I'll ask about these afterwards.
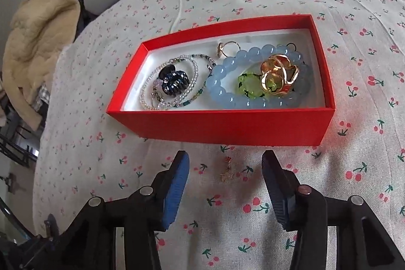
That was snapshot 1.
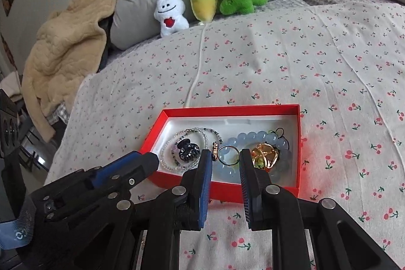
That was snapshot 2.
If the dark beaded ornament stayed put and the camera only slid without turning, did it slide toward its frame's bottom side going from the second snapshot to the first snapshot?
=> Yes
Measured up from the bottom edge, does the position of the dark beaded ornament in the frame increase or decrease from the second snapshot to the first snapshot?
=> Increase
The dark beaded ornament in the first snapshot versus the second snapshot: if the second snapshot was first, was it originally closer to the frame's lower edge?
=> Yes
